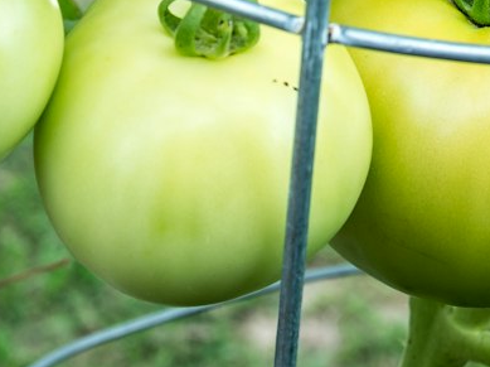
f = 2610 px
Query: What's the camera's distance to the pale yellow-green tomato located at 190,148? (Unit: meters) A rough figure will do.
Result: 0.55
